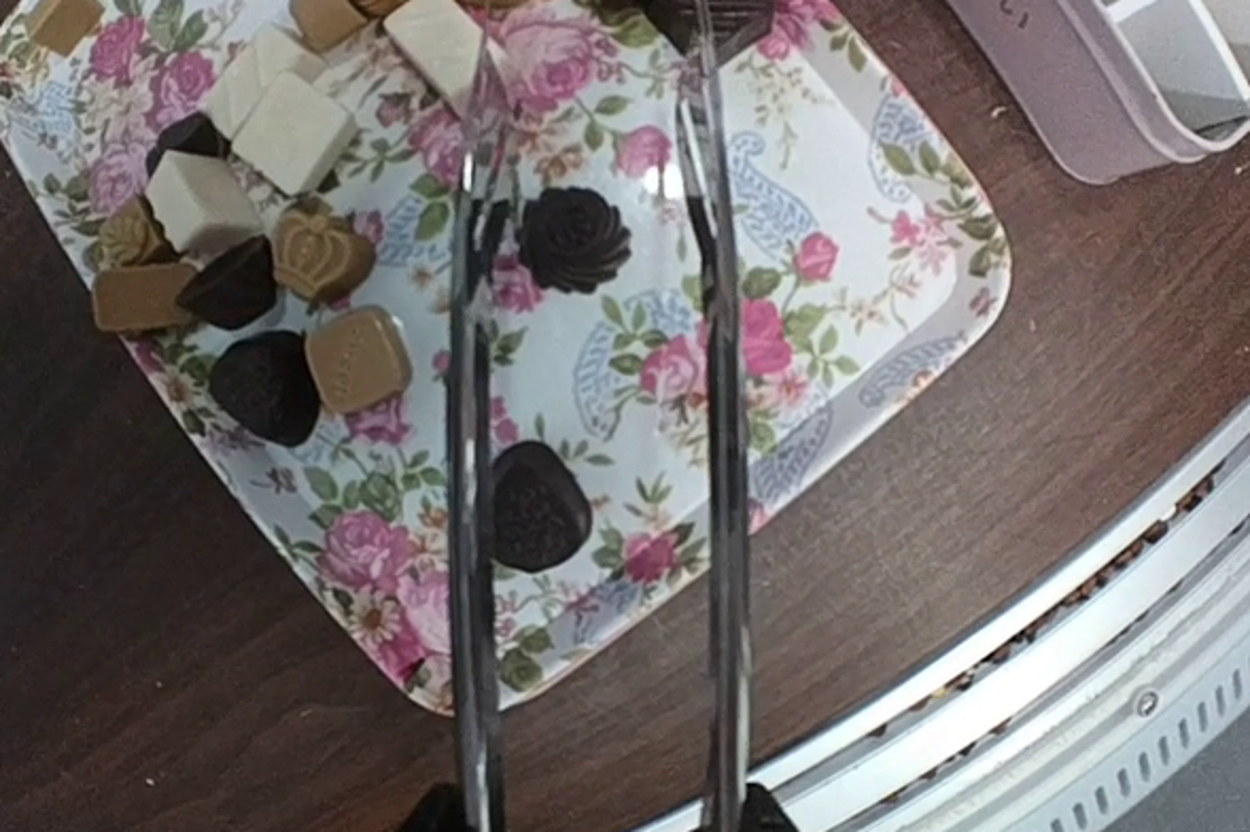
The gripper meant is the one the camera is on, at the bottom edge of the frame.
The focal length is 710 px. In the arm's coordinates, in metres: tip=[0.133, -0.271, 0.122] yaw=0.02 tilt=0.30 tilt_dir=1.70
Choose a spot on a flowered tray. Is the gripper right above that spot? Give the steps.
Flowered tray: at (875, 251)
Going straight down, the gripper lands at: (609, 597)
Offset right in the picture ≈ 0.073 m
Offset up in the picture ≈ 0.096 m
Picture right, in the arm's axes = (cos(yaw), sin(yaw)) = (cos(0.02), sin(0.02)) = (1.000, 0.020)
Picture up, in the arm's axes = (-sin(yaw), cos(yaw)) = (-0.020, 1.000)
Move = offset right · picture right + offset up · picture up = 0.073 · (1.000, 0.020) + 0.096 · (-0.020, 1.000) = (0.071, 0.097) m
Goal = tip + move = (0.133, -0.271) + (0.071, 0.097) = (0.204, -0.174) m
Length of the move = √(0.071² + 0.097²) = 0.120 m
Lined up (within 0.02 m)? 0.120 ≥ 0.02, so no
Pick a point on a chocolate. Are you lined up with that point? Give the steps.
Chocolate: at (262, 385)
Going straight down, the gripper lands at: (609, 597)
Offset right in the picture ≈ -0.094 m
Offset up in the picture ≈ 0.059 m
Picture right, in the arm's axes = (cos(yaw), sin(yaw)) = (cos(0.02), sin(0.02)) = (1.000, 0.020)
Picture up, in the arm's axes = (-sin(yaw), cos(yaw)) = (-0.020, 1.000)
Move = offset right · picture right + offset up · picture up = -0.094 · (1.000, 0.020) + 0.059 · (-0.020, 1.000) = (-0.095, 0.057) m
Goal = tip + move = (0.133, -0.271) + (-0.095, 0.057) = (0.038, -0.214) m
Length of the move = √((-0.095)² + 0.057²) = 0.111 m
Lined up (within 0.02 m)? 0.111 ≥ 0.02, so no
